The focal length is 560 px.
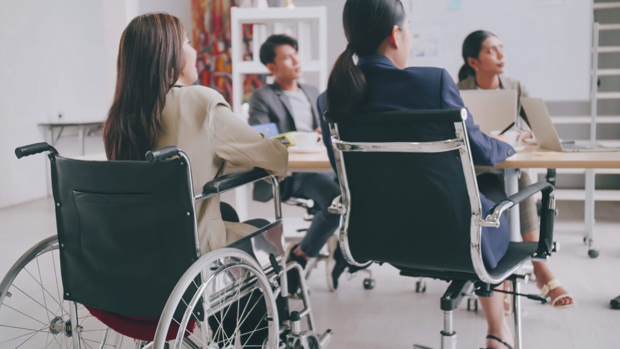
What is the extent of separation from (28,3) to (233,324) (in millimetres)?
4293

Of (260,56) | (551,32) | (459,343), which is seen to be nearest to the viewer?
(459,343)

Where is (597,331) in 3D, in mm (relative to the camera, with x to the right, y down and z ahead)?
(1021, 557, 1989)

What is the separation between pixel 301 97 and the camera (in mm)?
3186

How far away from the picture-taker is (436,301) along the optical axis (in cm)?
235

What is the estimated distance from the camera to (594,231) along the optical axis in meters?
3.44

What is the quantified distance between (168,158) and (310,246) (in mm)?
1233

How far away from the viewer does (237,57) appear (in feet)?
12.0

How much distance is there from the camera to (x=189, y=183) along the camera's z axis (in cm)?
117

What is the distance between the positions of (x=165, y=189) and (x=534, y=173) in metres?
3.04

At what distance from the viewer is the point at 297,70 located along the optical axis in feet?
10.1

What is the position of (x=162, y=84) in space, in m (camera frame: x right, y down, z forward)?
(-0.36, -0.22, 1.37)

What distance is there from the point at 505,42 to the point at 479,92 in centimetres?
186

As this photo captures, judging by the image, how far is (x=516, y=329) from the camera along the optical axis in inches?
61.5

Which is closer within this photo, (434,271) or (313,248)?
(434,271)

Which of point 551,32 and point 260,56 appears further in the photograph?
point 551,32

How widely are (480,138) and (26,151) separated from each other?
42.5 inches

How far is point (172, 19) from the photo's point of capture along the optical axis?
1382mm

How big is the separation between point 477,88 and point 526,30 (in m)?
1.27

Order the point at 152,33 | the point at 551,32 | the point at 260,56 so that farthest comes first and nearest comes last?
the point at 551,32, the point at 260,56, the point at 152,33

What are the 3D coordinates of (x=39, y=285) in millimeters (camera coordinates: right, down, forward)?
(-1296, 535, 2686)

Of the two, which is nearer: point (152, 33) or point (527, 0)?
point (152, 33)

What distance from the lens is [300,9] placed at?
3.55 metres
